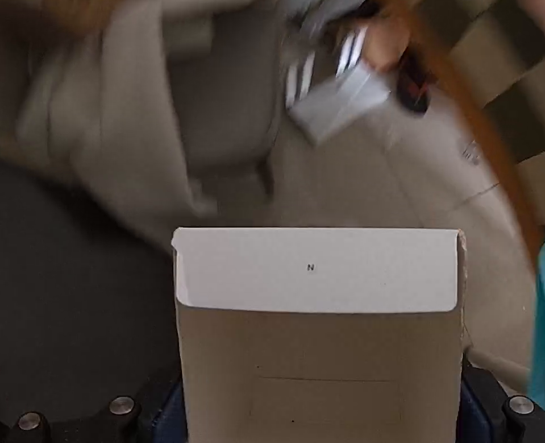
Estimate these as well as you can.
<question>In the actual world, point [478, 99] is how far from point [141, 115], in cm?</question>
<answer>38.3</answer>
<question>Along the viewing direction, how far away is point [351, 181], in cm?</question>
<answer>87.8</answer>
<question>Check whether the distance from the camera to point [133, 244] is below 38 centimetres.</question>
<answer>no</answer>
<question>Depth of point [141, 115] from the viewer, in cm?</question>
<answer>37.6</answer>
<question>Say the depth of point [508, 103]. (Unit: cm)</question>
<answer>27.6</answer>
<question>From where this photo was taken, how far away is point [439, 131], in cm?</question>
<answer>89.0</answer>
